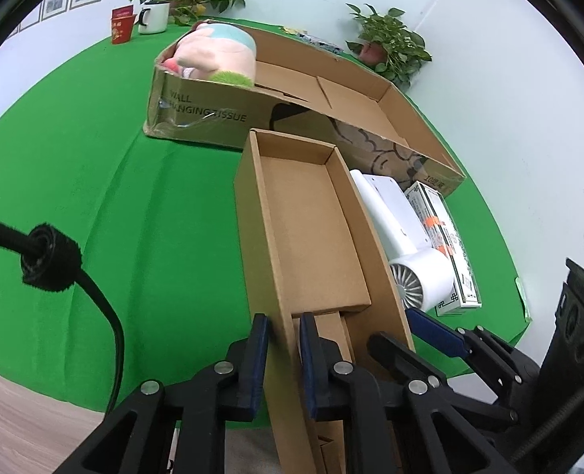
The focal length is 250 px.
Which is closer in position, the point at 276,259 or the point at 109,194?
the point at 276,259

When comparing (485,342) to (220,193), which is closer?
(485,342)

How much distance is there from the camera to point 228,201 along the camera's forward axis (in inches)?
8.42

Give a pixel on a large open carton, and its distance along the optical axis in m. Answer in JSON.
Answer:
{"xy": [345, 104], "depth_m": 0.447}

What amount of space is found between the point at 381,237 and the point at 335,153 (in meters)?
0.091

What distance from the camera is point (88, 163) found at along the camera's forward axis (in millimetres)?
174

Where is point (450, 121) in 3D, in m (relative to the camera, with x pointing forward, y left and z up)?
(0.754, -0.630, 0.473)

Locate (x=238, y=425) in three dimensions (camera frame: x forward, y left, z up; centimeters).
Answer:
(12.2, 3.4, -12.0)

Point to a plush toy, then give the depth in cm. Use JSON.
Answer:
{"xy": [217, 56], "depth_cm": 18.6}

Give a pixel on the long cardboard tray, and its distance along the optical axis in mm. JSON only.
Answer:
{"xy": [309, 227], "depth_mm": 177}

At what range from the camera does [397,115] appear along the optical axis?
0.482 metres

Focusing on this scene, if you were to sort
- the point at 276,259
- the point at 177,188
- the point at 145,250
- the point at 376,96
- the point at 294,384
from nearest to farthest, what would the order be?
the point at 294,384 → the point at 276,259 → the point at 145,250 → the point at 177,188 → the point at 376,96

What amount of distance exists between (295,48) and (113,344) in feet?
1.951

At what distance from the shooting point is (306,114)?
220 mm

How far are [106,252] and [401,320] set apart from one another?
0.211m

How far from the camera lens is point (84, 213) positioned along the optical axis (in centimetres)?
15.1

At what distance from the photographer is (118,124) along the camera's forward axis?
21.4 cm

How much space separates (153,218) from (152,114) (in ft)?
0.387

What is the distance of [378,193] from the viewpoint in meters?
0.264

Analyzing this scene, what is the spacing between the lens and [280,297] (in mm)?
120
